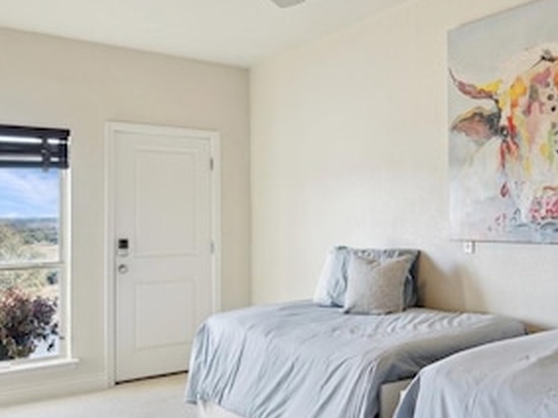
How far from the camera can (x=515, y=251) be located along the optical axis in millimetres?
3243

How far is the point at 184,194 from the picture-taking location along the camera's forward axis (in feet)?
18.1

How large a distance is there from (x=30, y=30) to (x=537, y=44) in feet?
11.7

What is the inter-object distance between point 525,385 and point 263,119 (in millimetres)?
3906

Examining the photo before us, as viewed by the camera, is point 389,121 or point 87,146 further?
point 87,146

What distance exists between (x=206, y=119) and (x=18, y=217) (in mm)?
1595

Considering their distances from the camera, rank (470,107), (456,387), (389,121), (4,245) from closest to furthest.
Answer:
(456,387) < (470,107) < (389,121) < (4,245)

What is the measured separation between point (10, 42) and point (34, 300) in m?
1.83

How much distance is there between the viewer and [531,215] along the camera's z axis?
3.09m

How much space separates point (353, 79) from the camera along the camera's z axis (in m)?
4.46

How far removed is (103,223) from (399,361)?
311 centimetres

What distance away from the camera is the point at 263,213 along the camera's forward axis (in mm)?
5580

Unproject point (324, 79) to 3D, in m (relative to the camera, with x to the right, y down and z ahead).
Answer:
(0.35, -0.96, 4.78)

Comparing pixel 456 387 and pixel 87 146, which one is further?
pixel 87 146

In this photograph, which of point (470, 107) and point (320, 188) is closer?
point (470, 107)

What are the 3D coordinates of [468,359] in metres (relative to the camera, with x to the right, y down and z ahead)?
(0.73, 0.59, 2.37)

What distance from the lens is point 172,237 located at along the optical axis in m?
5.45

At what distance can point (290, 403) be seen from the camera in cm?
308

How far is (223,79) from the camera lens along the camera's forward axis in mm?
5697

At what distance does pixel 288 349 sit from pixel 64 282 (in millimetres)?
2477

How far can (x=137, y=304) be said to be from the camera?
5.31m

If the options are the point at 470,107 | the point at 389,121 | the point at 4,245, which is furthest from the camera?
the point at 4,245

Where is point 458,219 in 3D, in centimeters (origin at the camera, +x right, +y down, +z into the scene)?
(103, 6, 353)
